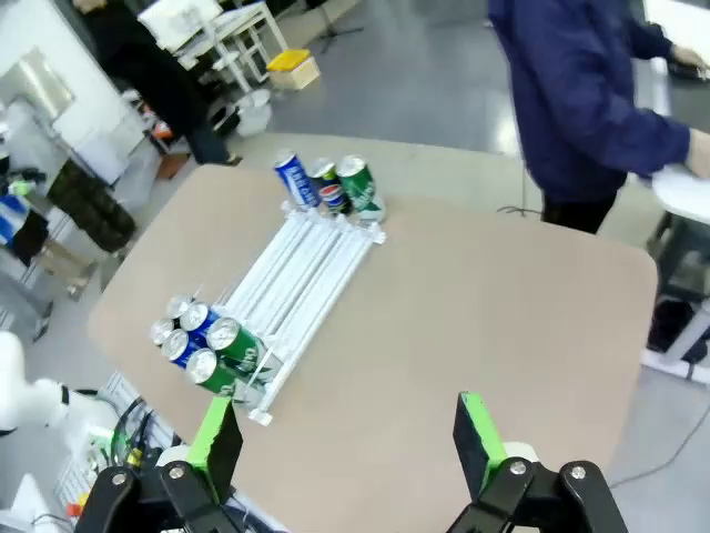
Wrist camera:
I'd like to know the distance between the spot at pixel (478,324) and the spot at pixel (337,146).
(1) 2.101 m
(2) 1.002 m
1
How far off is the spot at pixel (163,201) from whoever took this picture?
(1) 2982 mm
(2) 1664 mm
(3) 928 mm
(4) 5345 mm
1
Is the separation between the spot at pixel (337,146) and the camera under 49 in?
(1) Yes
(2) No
2
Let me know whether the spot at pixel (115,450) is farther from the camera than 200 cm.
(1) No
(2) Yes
1
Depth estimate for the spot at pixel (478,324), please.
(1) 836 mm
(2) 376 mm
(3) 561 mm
3
